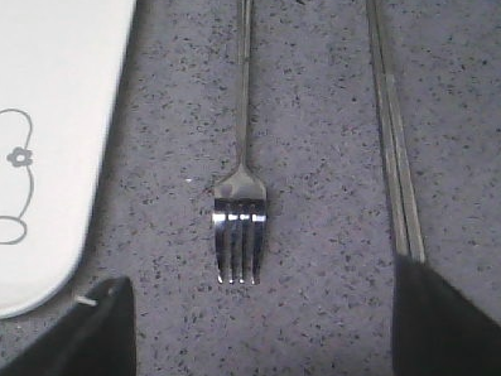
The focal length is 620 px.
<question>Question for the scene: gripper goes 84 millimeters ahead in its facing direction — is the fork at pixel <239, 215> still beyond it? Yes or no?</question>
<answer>Yes.</answer>
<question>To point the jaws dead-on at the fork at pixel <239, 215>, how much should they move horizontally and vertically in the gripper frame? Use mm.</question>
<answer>Left: 12 millimeters and down: 57 millimeters.</answer>
